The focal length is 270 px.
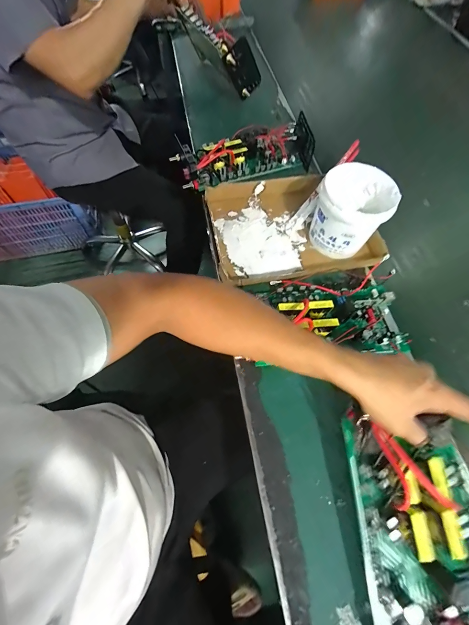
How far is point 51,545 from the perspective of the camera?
192 mm

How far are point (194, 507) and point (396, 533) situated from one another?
0.366m

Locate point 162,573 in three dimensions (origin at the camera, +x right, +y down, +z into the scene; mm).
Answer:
(-130, 474, 489)

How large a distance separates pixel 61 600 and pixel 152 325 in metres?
0.227

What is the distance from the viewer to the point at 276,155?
643 millimetres

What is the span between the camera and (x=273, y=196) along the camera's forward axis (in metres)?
0.594

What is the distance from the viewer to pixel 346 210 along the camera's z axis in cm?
43.0

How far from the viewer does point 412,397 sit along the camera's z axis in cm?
26.0

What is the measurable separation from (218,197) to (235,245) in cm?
12.5

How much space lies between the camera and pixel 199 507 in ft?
1.716

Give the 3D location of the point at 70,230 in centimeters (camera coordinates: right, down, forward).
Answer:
(-78.8, -39.2, 129.5)

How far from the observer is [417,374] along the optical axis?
269 mm

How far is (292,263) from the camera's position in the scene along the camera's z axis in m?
0.517

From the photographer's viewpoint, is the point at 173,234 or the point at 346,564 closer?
the point at 346,564

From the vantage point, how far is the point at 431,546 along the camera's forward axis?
27.1 centimetres

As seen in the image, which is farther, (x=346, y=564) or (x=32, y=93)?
(x=32, y=93)

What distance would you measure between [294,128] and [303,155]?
0.191 feet

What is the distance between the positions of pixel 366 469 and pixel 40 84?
951mm

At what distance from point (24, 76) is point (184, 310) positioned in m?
0.710

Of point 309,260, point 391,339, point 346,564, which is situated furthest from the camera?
point 309,260

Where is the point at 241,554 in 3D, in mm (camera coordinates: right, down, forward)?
(22, 732, 813)

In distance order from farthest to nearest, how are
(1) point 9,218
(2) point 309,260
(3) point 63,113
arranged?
1. (1) point 9,218
2. (3) point 63,113
3. (2) point 309,260

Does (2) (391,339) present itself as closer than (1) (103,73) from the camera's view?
Yes
